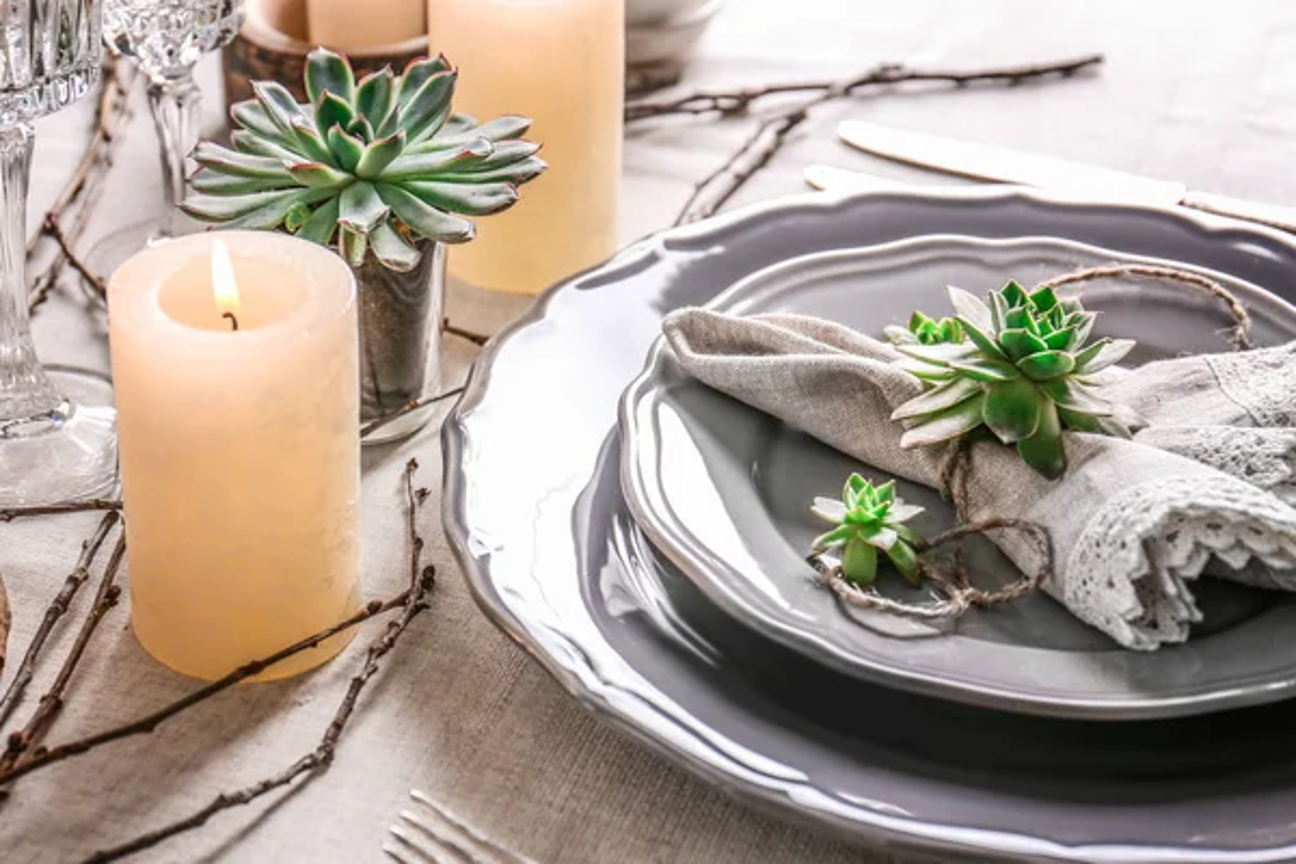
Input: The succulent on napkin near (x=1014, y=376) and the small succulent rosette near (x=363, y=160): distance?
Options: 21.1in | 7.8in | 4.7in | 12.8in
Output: 7.8in
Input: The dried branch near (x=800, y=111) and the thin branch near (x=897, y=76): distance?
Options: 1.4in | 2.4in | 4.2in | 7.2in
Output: 2.4in
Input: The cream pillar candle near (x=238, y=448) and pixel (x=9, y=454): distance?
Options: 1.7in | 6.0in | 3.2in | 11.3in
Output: 6.0in
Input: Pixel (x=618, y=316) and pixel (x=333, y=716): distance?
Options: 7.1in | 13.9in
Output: 7.1in
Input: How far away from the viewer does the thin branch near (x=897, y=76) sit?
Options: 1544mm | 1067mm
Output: 1067mm
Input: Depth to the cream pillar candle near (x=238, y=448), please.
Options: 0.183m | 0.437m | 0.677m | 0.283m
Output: 0.677m
